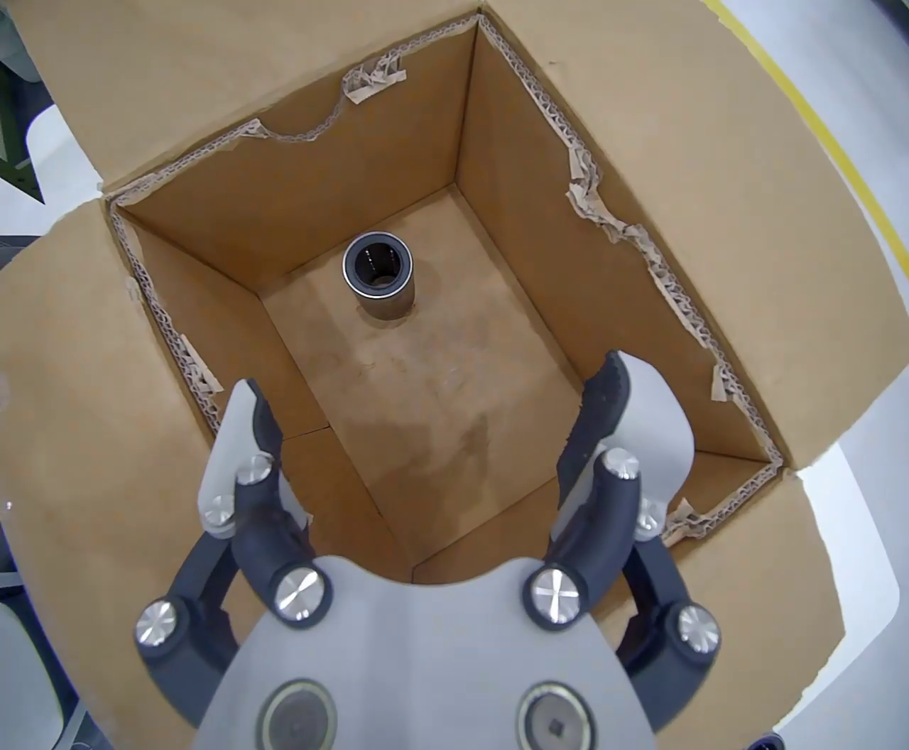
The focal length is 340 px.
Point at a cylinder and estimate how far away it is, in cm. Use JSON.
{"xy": [377, 264], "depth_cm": 27.7}
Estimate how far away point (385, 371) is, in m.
0.305
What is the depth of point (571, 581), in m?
0.057
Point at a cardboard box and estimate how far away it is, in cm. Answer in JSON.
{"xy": [591, 178], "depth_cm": 17.7}
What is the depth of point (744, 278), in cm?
15.9
